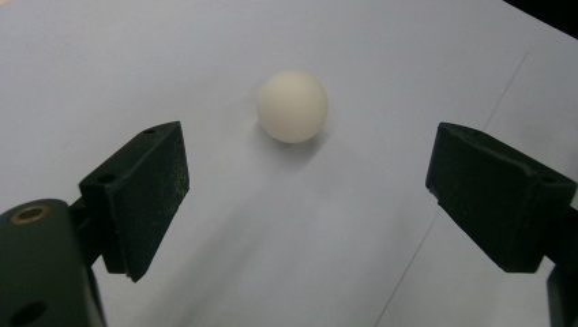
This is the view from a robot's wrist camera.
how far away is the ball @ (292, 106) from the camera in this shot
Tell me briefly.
About 5.9 inches from the camera.

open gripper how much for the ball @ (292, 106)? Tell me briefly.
Maybe 1.5 inches.

